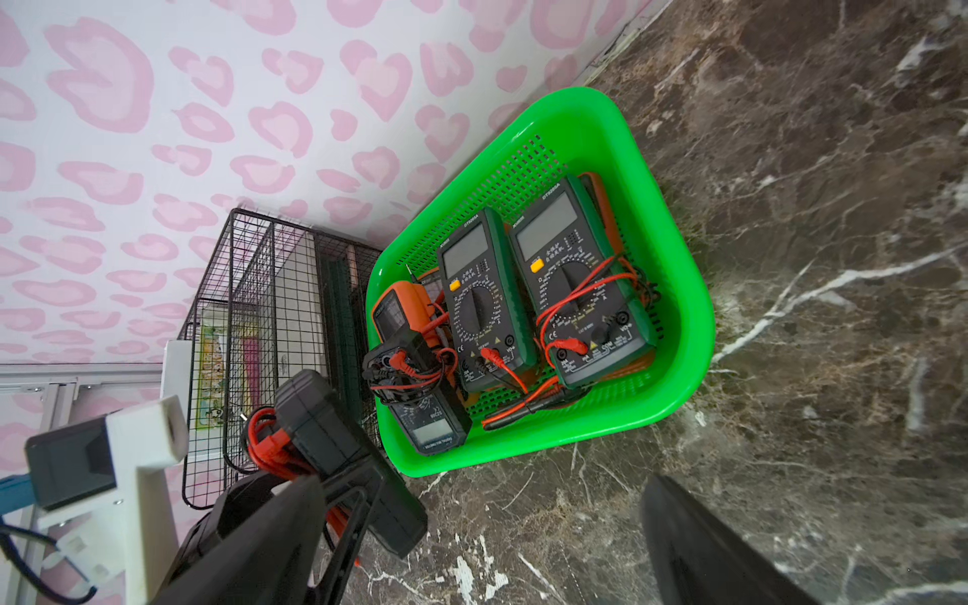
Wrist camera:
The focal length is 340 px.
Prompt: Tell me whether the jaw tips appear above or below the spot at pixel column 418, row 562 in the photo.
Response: above

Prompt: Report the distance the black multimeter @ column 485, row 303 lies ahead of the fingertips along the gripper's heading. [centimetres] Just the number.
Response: 23.2

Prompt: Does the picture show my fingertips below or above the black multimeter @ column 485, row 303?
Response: below

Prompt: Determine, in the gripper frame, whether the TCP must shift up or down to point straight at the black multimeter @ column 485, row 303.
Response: down

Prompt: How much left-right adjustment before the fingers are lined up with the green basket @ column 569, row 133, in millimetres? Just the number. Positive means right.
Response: +81

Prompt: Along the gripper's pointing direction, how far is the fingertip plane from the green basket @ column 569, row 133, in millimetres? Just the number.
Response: 288

